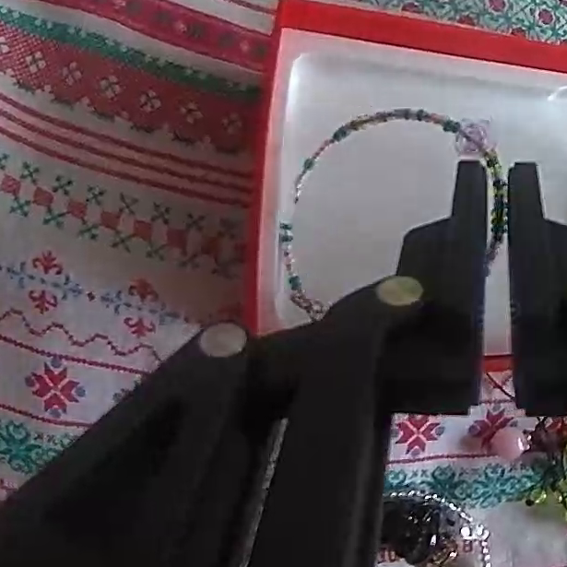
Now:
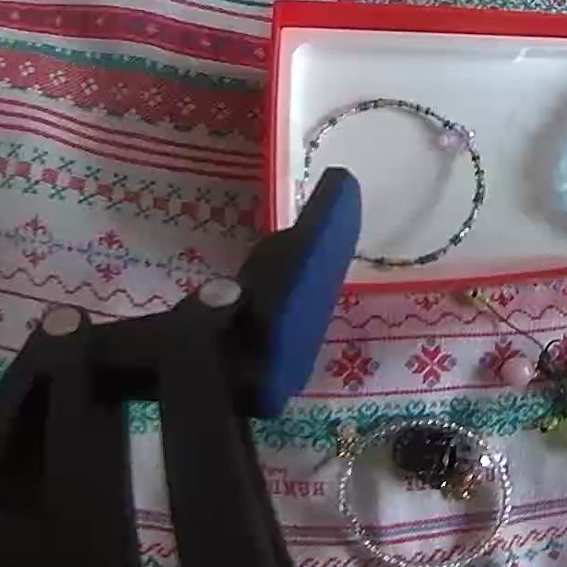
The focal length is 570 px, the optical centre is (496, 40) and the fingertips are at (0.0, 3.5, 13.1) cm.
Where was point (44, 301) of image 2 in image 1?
out of view
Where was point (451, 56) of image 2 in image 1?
[470, 85]
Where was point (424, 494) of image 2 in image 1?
[396, 566]
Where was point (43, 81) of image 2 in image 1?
out of view
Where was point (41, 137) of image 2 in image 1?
out of view
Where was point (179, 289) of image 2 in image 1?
[127, 329]
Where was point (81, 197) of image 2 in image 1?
[15, 204]
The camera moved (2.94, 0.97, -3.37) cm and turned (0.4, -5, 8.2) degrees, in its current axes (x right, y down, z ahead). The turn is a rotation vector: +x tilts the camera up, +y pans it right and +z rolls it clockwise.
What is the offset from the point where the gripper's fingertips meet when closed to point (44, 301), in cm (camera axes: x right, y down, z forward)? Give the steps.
Match in image 1: out of view, so can't triangulate
Estimated depth ≈ 13.6 cm
Right of the camera ≈ -15.8 cm
Down from the camera ≈ 9.1 cm
Offset = (right, down, depth) − fingertips = (-15.8, 9.1, 13.6) − (0.0, 3.5, 13.1) = (-15.8, 5.6, 0.5) cm
Between the fingers? no
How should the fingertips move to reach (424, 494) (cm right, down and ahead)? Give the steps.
Match in image 1: (396, 566)
Lens distortion: too large to triangulate
Estimated depth ≈ 15.6 cm
Right of the camera ≈ -2.6 cm
Down from the camera ≈ 16.4 cm
Offset = (right, down, depth) − fingertips = (-2.6, 16.4, 15.6) − (0.0, 3.5, 13.1) = (-2.6, 12.9, 2.5) cm
Between the fingers? no
